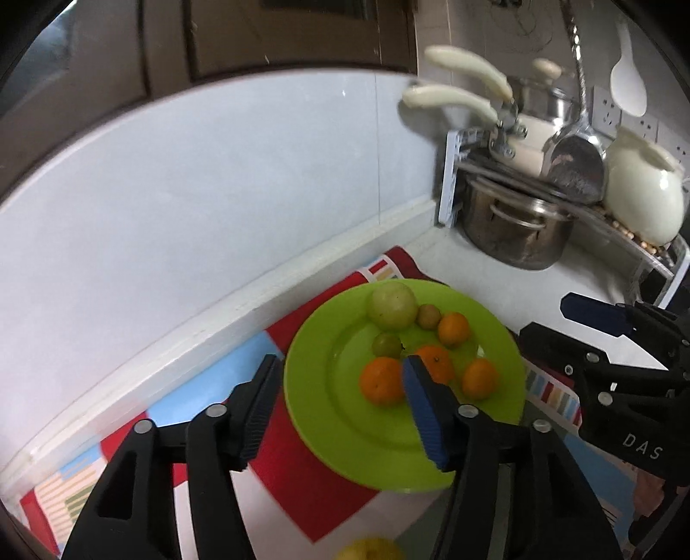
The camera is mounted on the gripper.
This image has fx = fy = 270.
**Between the white wall at (194, 194) and the lime green plate at (328, 414), what's the distance? No need to be exact.**
203 millimeters.

**Between the big green fruit at (391, 305) and the steel pot at (513, 228), what's the distance? No need to be exact.**
217 millimeters.

**Between the surface at (206, 262) and the patterned mat at (302, 487), what's the distance? No need to be exact.**
202 millimeters.

